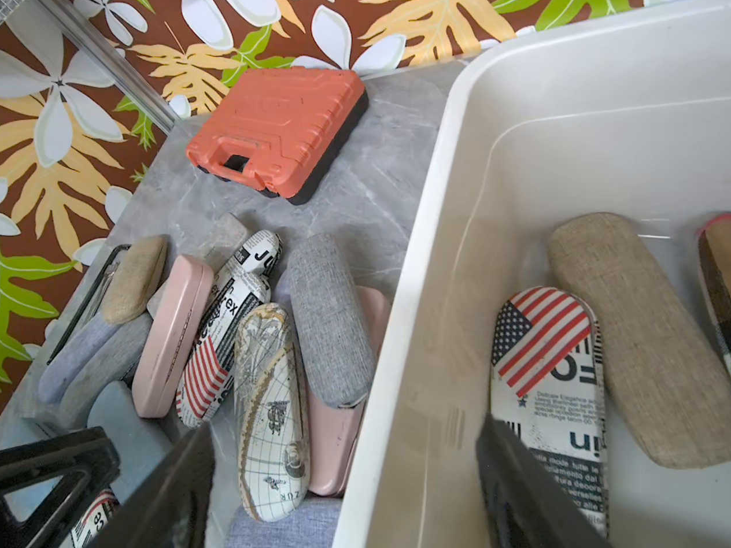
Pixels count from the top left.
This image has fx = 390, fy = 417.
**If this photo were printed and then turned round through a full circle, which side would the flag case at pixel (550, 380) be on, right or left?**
right

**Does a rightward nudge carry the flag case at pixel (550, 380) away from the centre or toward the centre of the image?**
away from the centre

